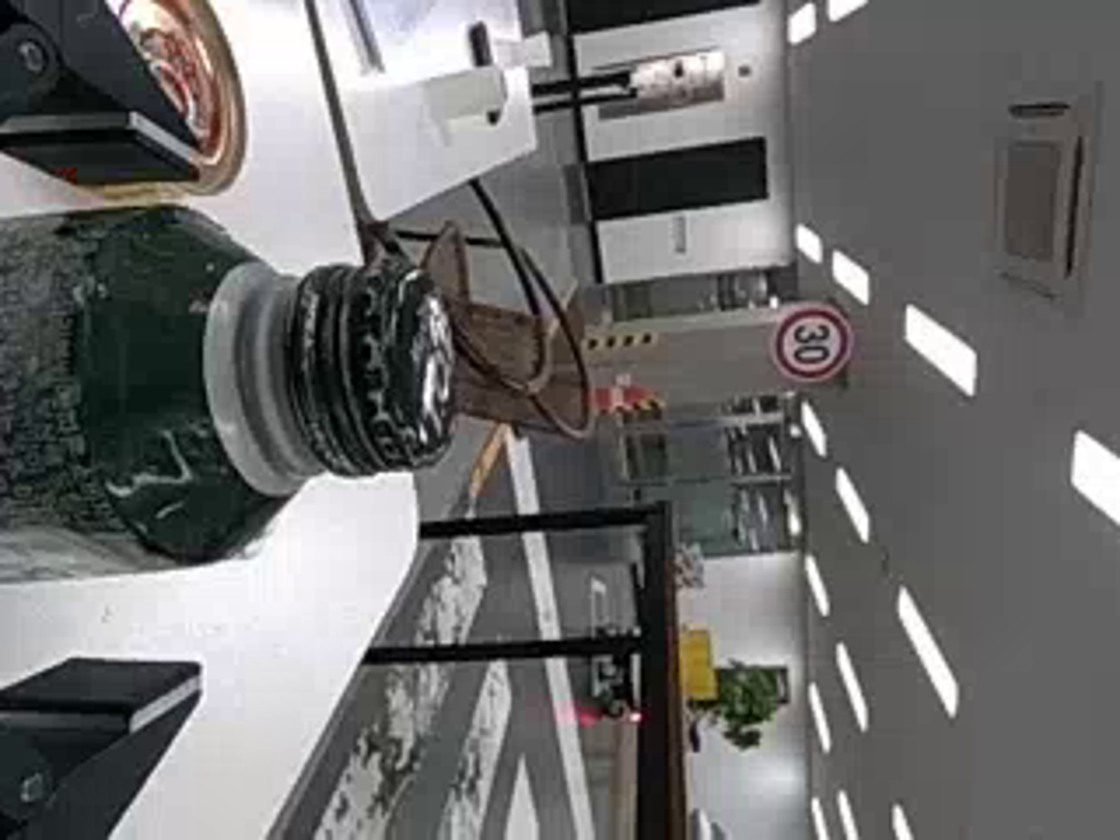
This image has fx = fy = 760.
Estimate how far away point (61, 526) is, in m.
0.118
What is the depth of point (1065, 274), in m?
3.190
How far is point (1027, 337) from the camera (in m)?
3.634
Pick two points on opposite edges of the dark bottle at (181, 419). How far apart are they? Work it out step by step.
Actual size ≈ 6.0 cm
Edges: (172, 207), (188, 560)
Apparent size = √((188 − 172)² + (560 − 207)²) = 353 px
